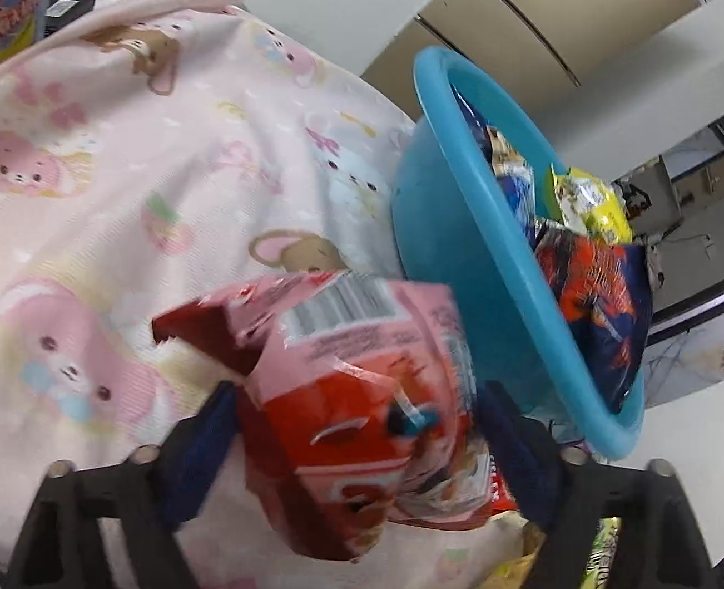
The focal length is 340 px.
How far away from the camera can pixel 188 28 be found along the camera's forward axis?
0.481ft

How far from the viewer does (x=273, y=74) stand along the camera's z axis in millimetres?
216

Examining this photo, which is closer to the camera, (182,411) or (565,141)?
(182,411)

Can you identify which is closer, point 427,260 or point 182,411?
point 182,411

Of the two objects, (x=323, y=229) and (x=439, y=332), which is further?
(x=323, y=229)

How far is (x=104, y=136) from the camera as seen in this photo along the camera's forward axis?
0.124 m

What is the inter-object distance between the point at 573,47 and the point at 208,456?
1250 millimetres

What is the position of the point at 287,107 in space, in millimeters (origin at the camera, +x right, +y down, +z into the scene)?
(-54, -134, 215)

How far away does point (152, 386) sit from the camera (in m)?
0.108

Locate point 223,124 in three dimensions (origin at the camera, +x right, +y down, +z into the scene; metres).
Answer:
(-0.082, -0.101, 0.174)

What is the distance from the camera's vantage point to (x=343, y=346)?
0.084 metres

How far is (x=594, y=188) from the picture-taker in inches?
10.78

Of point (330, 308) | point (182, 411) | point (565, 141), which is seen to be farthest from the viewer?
point (565, 141)

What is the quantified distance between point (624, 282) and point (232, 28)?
320mm

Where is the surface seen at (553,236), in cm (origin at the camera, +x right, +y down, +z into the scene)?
(12.5, -3.7, 19.5)

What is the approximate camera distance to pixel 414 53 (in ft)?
2.929

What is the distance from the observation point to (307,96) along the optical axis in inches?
9.25

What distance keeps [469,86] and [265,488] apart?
1.067 feet

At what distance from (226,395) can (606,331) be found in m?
0.179

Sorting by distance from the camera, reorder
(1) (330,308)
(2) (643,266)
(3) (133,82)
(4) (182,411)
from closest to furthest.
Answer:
(1) (330,308)
(4) (182,411)
(3) (133,82)
(2) (643,266)

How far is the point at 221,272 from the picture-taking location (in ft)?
0.480

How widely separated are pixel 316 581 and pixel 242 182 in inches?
7.97

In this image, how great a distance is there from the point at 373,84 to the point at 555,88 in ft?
2.059
